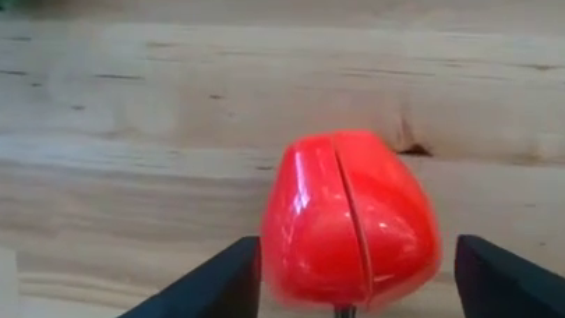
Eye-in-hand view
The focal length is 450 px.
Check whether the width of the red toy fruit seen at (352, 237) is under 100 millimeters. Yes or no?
yes
